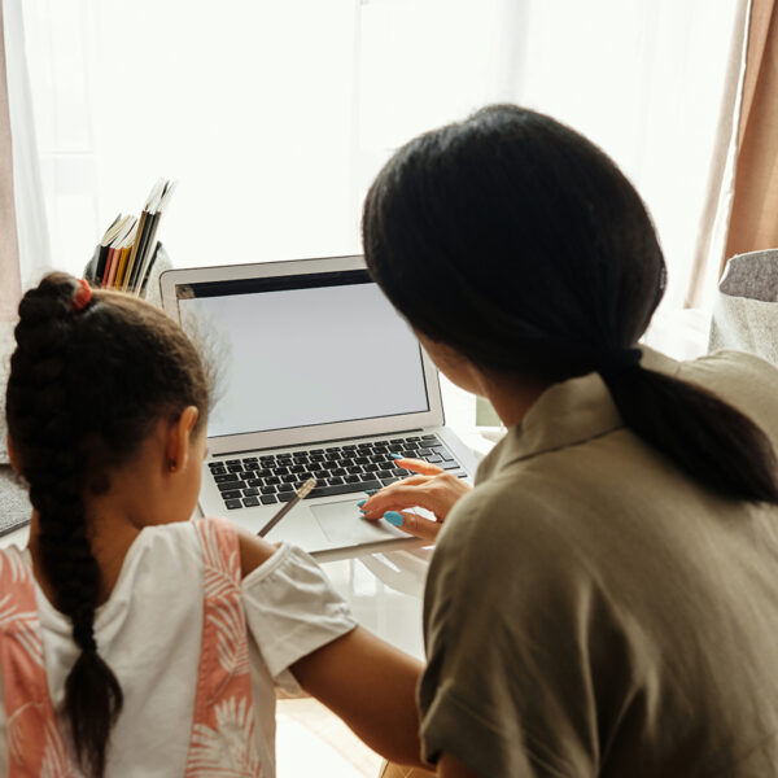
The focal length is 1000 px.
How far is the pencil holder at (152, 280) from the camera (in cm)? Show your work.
Opposite edges: (85, 267), (160, 292)
Actual size across the view: about 10.8 cm
Size in the image = sqrt((160 - 85)^2 + (292 - 267)^2) = 79 px
Distance from the camera = focal length * actual size / size in the image = 1000 * 10.8 / 79 = 136.7 cm
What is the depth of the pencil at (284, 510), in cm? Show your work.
Opposite edges: (315, 479), (260, 537)
Actual size across the view: about 9.5 cm
Size in the image = sqrt((315 - 260)^2 + (537 - 479)^2) = 80 px
Distance from the camera = focal length * actual size / size in the image = 1000 * 9.5 / 80 = 118.8 cm
